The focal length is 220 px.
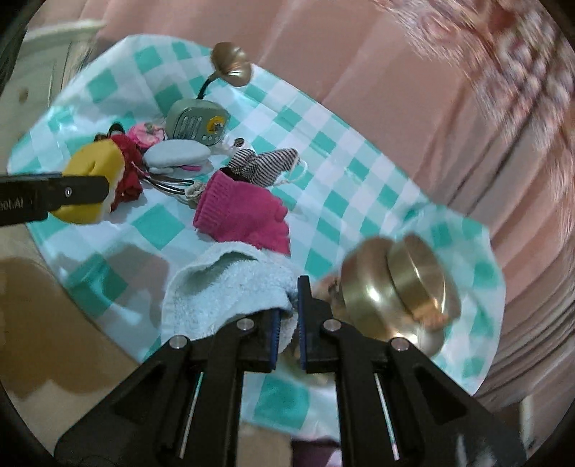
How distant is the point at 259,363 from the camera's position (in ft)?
0.213

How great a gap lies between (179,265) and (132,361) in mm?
122

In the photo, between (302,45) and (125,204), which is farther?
(302,45)

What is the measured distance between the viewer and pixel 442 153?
491 millimetres

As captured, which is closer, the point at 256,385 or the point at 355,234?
the point at 256,385

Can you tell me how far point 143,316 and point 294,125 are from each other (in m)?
0.516

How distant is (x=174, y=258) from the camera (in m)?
0.225

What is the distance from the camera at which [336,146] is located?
0.538 meters

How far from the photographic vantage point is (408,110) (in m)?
0.465

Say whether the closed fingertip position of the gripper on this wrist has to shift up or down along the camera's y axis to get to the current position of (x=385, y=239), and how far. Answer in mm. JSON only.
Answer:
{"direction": "up", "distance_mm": 21}

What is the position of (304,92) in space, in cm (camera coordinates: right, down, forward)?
(3.7, -35.5, 52.2)

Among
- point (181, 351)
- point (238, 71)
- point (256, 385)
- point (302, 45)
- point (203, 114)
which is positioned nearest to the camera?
point (181, 351)

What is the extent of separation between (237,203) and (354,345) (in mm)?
248

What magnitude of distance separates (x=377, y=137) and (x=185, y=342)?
617 mm

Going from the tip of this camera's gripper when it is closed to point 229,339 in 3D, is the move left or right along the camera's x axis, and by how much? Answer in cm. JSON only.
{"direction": "left", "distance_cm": 2.3}

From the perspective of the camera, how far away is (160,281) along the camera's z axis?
0.198 meters

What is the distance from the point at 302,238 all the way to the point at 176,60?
476 millimetres

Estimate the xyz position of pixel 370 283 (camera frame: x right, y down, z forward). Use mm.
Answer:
(59, 44, 153)

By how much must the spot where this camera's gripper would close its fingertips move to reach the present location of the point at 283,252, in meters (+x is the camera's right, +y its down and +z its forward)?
(-0.011, 0.005, 0.197)

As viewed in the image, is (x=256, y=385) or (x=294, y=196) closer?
(x=256, y=385)

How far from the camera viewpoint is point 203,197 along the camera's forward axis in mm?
255

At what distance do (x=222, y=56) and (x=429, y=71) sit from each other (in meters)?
0.482

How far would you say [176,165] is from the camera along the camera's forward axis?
0.295m

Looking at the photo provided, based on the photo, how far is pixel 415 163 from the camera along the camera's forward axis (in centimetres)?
54.6

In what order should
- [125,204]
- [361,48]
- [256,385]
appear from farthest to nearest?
[361,48], [125,204], [256,385]

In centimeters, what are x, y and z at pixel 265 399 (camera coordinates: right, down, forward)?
(-2.5, 17.3, 16.7)

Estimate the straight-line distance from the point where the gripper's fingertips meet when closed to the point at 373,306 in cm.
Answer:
6.3
